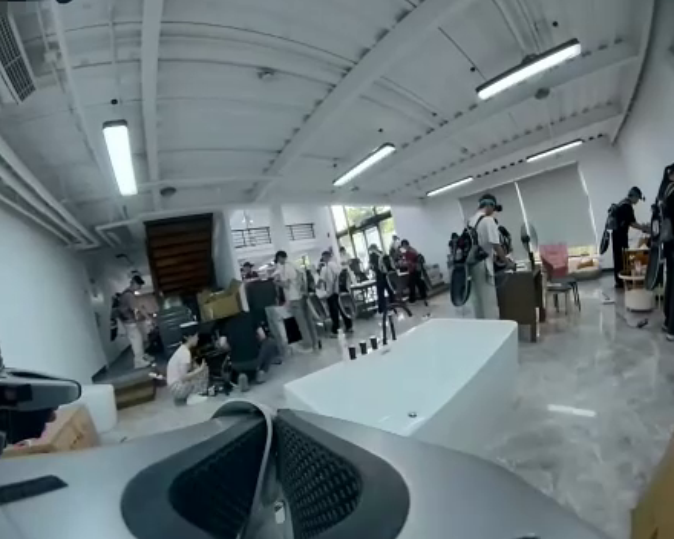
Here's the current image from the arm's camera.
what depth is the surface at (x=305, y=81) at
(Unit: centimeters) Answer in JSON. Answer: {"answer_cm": 184.9}
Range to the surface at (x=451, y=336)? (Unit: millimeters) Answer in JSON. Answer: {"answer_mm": 1535}
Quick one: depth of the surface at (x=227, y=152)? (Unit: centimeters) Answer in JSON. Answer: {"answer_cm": 248.9}
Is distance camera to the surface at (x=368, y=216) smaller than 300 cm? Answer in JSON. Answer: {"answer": false}
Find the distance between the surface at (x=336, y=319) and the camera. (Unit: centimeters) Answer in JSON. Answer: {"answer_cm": 394.7}
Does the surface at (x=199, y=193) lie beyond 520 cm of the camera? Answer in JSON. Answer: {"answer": false}
